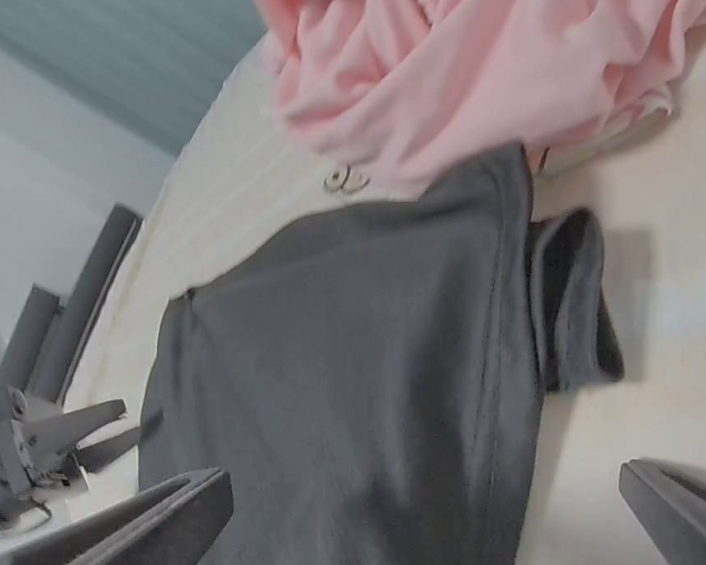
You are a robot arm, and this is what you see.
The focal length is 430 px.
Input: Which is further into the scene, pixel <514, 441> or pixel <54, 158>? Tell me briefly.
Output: The more distant is pixel <54, 158>.
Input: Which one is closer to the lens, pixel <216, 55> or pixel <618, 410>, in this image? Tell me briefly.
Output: Pixel <618, 410> is nearer the lens.
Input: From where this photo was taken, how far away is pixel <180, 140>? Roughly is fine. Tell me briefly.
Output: Looks like 2.5 m.
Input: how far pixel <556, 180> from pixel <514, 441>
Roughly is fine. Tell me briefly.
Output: Approximately 0.1 m.
